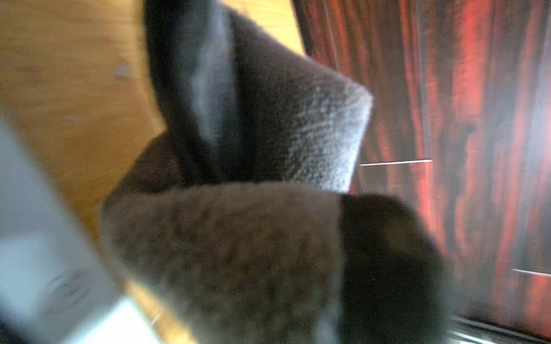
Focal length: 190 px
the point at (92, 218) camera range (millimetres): 92
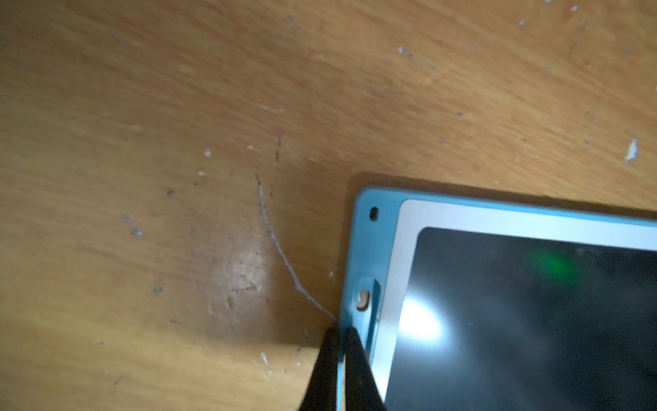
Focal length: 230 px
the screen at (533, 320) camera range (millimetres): 98
